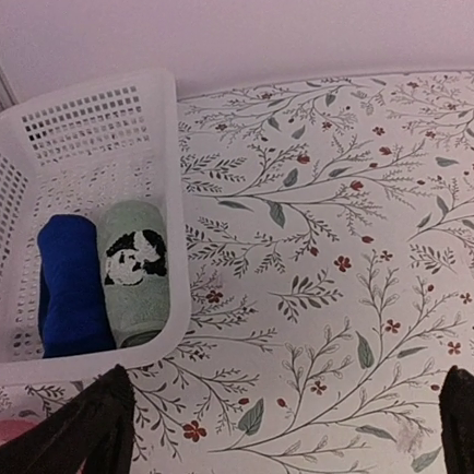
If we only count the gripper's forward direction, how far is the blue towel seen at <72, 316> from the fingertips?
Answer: 5.0in
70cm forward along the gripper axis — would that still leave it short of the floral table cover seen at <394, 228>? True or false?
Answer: false
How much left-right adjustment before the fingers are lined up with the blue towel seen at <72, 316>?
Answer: left: 6.6in
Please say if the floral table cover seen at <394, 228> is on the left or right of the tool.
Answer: right
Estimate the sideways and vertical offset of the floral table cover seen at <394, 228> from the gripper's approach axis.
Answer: right: 4.5in, then down: 3.9in
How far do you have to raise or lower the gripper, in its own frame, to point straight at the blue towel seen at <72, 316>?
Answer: down: 3.9in
